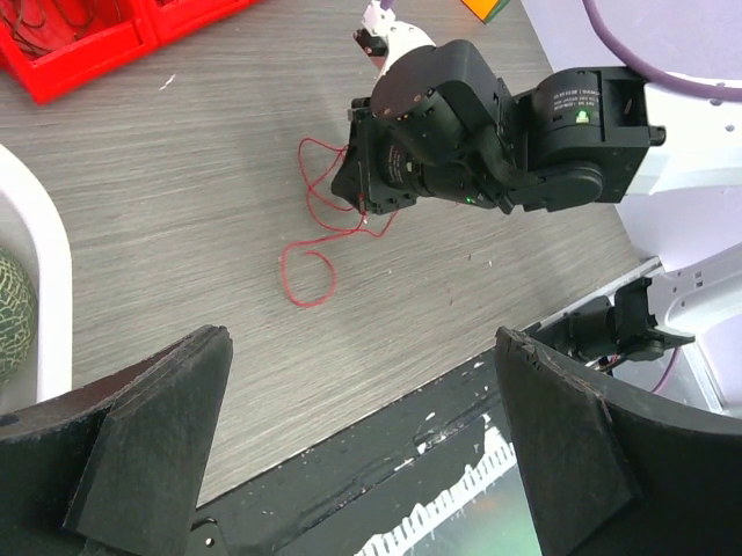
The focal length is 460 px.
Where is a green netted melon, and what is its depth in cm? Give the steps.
Position in the image: (19, 301)
Edges: (18, 262), (18, 371)
Size in the image = 371 - 262 = 109 px
Real size ~ 6.4 cm
Distance from the camera = focal length * real size / size in the image = 460 * 6.4 / 109 = 27.0 cm
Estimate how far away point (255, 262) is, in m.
0.431
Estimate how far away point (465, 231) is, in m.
0.584
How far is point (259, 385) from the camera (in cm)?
40.1
